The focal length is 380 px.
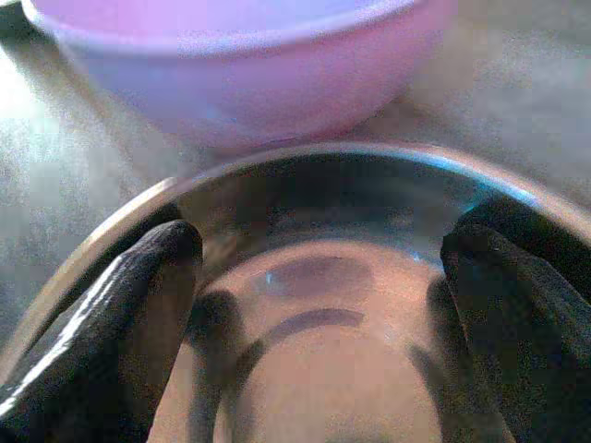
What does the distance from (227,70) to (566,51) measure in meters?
0.150

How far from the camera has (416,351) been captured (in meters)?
0.094

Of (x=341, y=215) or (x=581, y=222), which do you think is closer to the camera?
(x=581, y=222)

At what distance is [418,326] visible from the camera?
9.7cm

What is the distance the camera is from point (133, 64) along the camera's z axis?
0.093 m

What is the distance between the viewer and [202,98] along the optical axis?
0.099 meters

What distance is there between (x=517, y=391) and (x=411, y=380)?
2.5 cm

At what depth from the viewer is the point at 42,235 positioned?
0.436 feet

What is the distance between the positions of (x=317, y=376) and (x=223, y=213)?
51 mm

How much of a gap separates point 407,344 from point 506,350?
26 millimetres

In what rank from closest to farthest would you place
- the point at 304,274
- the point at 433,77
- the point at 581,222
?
the point at 581,222 < the point at 304,274 < the point at 433,77

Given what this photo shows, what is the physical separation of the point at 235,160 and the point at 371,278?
0.166 feet

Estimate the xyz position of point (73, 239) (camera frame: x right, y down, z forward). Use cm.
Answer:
(-7.8, 0.8, 13.0)

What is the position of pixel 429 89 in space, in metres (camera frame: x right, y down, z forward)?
(0.055, -0.052, 0.152)

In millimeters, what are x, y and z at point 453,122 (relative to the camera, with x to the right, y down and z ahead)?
(59, -35, 139)

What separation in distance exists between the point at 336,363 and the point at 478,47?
15.1 centimetres

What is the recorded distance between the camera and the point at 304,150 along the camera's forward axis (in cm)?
9.9

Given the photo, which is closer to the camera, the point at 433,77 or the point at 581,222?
the point at 581,222

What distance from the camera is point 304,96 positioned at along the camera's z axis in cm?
10.4

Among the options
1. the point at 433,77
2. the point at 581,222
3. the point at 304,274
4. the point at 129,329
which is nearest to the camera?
the point at 129,329

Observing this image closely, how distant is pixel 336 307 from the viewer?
4.08 inches

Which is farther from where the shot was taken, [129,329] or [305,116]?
[305,116]

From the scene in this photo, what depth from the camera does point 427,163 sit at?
98 mm
